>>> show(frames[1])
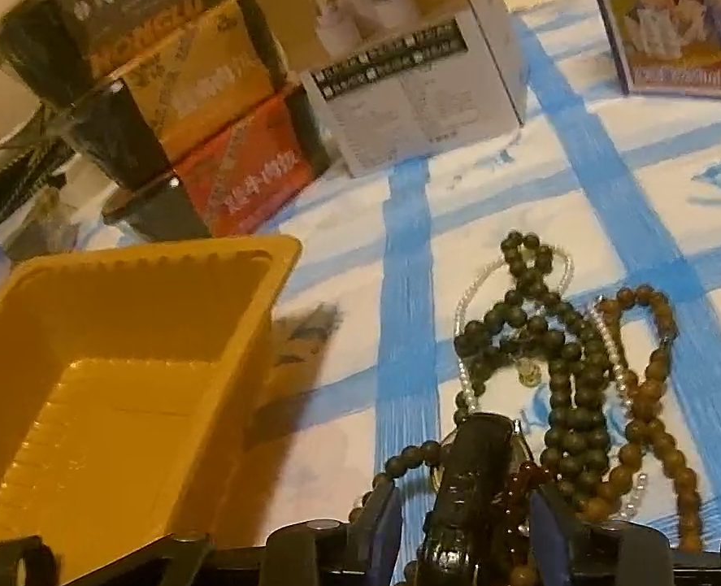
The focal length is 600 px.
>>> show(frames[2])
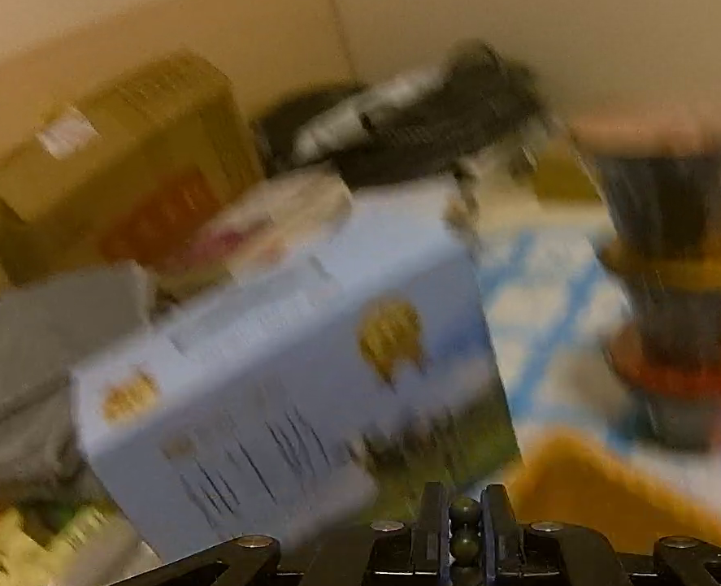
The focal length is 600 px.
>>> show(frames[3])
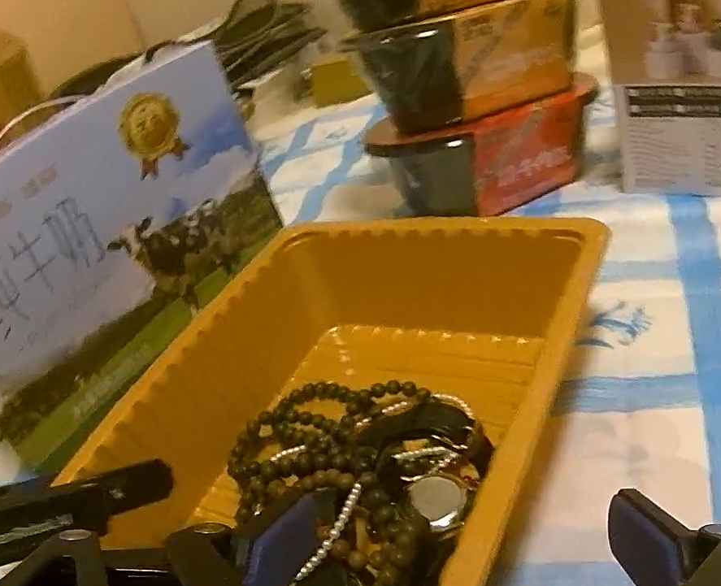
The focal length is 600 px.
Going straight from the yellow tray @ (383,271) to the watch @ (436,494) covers 16.8 cm.
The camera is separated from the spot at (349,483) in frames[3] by 24.3 cm.
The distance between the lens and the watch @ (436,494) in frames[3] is 22.8 cm.
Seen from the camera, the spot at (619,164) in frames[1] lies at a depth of 30.4 cm.
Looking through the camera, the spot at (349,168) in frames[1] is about 45.0 cm away.
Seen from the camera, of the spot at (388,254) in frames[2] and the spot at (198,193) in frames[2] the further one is the spot at (198,193) in frames[2].
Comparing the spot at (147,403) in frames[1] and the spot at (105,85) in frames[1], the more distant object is the spot at (105,85) in frames[1].
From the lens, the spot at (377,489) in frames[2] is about 40.4 cm away.
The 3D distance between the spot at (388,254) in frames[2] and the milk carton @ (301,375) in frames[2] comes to 9.8 cm.
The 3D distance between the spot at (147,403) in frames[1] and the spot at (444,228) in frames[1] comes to 19.1 cm.
